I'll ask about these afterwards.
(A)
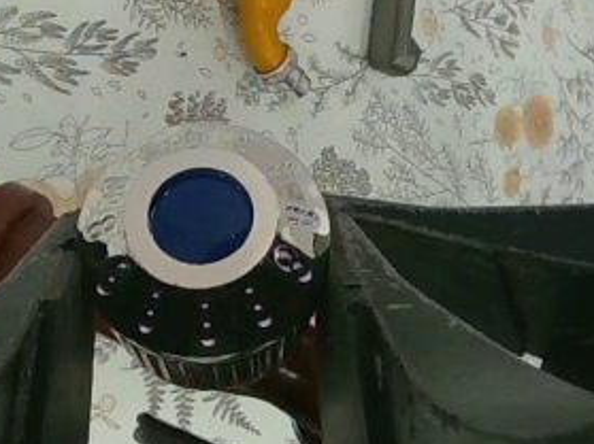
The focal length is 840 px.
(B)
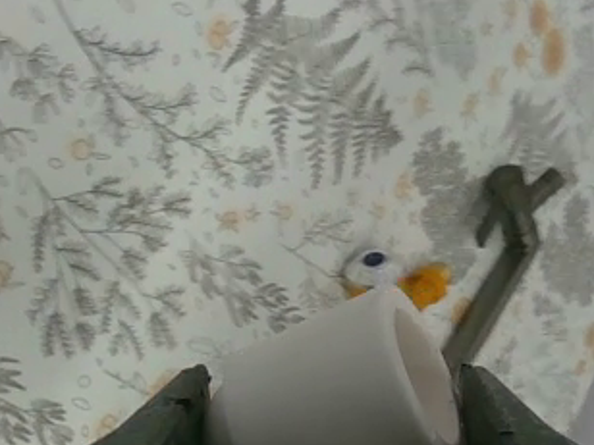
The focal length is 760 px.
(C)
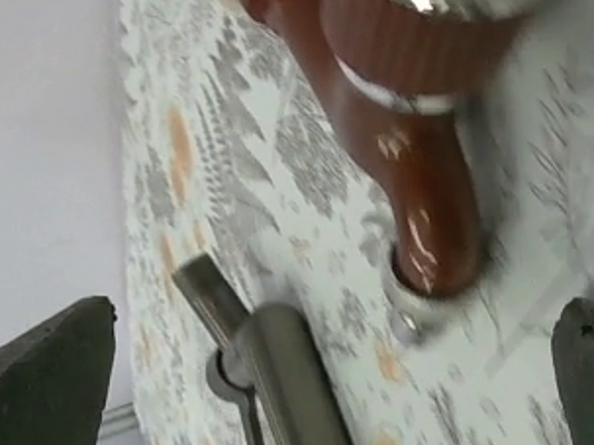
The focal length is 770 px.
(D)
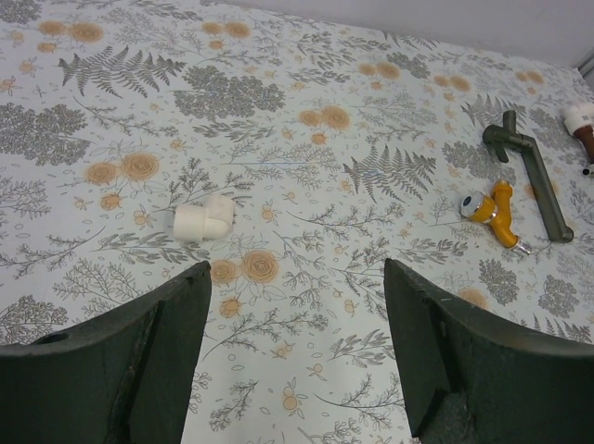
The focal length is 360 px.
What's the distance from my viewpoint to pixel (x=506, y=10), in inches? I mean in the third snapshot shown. 4.7
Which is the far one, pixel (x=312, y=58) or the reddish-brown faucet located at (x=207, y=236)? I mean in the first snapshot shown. pixel (x=312, y=58)
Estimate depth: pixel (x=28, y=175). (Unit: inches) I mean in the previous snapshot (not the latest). 24.2
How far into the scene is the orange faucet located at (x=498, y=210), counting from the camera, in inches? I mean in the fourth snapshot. 19.3
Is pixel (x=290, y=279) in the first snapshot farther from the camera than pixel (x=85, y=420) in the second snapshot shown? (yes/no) no
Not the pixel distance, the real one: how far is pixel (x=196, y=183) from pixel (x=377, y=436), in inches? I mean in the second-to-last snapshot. 7.8
